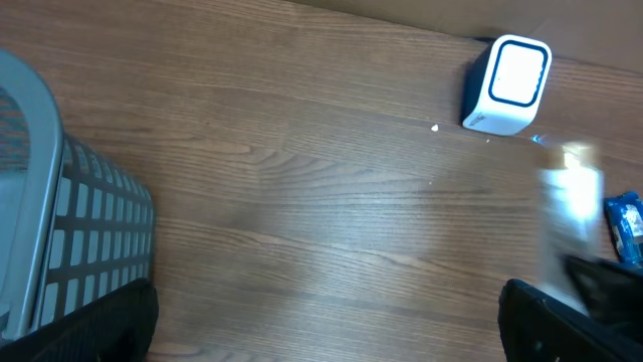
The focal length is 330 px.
right shift needed to reach the grey basket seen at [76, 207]? Return a boolean.
=> False
What forward advance puts the fingertips level with the grey basket, in millimetres?
=> Approximately 137 millimetres.
